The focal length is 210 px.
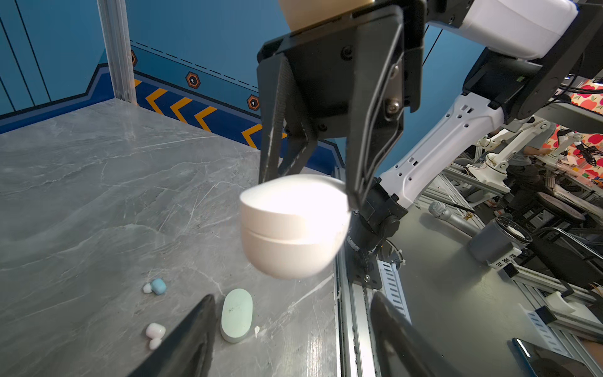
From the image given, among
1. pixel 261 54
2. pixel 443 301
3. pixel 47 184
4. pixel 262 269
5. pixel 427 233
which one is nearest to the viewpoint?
pixel 262 269

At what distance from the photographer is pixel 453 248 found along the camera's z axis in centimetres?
59.6

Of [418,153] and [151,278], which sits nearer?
[151,278]

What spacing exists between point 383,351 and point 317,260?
48 mm

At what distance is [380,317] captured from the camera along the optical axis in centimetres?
8.7

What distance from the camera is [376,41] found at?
9.8cm

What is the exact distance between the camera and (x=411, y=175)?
0.371 m

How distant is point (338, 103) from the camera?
0.143 m

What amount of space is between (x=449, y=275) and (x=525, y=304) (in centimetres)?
20.5

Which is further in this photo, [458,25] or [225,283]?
[225,283]

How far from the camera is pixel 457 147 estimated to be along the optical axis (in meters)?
0.342

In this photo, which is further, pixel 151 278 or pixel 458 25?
pixel 151 278

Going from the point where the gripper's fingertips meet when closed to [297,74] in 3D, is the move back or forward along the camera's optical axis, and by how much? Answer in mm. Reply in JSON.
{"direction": "forward", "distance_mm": 42}

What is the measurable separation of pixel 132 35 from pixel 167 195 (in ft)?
1.672

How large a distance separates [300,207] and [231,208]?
41.0 centimetres

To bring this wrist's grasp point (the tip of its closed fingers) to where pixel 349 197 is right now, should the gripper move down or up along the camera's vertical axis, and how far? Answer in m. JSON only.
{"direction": "up", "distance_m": 0.046}

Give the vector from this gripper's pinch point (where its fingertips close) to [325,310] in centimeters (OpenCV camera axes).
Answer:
(5.3, 14.5, 25.8)

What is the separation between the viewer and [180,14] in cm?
57.2

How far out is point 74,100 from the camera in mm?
562

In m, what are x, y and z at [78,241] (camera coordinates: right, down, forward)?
(-0.321, 0.079, 0.314)

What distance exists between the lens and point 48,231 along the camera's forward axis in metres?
0.312

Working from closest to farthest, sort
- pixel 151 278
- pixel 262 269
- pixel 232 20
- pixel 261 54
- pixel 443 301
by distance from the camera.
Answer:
1. pixel 262 269
2. pixel 261 54
3. pixel 151 278
4. pixel 443 301
5. pixel 232 20

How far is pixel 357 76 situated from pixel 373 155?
1.51 inches

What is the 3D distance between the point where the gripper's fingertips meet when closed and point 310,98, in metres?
0.120

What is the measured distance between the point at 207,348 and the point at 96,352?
276 millimetres

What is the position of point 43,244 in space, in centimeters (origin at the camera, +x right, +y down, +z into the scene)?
(-35.2, 8.0, 29.7)

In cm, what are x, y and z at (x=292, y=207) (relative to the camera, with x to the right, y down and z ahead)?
(0.0, 0.7, 7.1)
